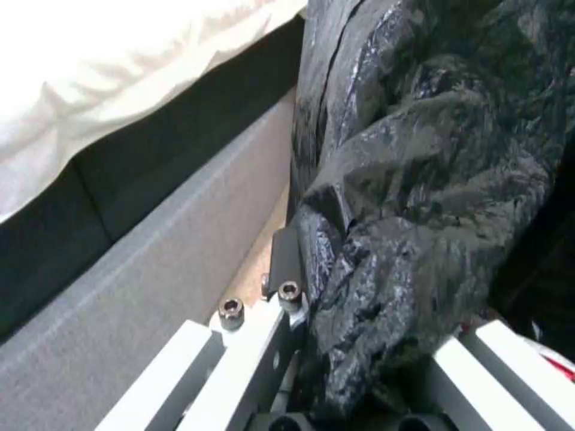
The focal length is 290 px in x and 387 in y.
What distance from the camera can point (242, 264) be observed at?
2.053 feet

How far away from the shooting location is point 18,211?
0.29 metres

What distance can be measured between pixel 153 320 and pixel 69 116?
24.3 centimetres

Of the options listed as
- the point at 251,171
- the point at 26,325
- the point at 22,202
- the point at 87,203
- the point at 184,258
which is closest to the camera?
the point at 22,202

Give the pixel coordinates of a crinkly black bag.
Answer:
[420,180]

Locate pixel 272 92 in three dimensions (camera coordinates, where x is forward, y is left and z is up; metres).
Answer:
(0.691, 0.039, 0.224)

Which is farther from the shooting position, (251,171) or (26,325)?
(251,171)

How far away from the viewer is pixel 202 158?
1.756 ft

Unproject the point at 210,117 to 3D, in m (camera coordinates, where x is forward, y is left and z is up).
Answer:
(0.531, 0.143, 0.138)

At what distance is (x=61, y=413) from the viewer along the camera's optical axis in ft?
1.18

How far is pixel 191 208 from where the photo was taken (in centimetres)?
49.0

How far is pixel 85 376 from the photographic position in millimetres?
375

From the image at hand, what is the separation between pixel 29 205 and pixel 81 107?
10.7 centimetres

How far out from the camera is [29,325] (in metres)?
0.34

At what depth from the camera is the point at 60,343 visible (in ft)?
1.14

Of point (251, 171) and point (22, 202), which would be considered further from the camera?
point (251, 171)

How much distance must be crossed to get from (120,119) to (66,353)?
22.6cm

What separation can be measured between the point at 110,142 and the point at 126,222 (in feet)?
0.30
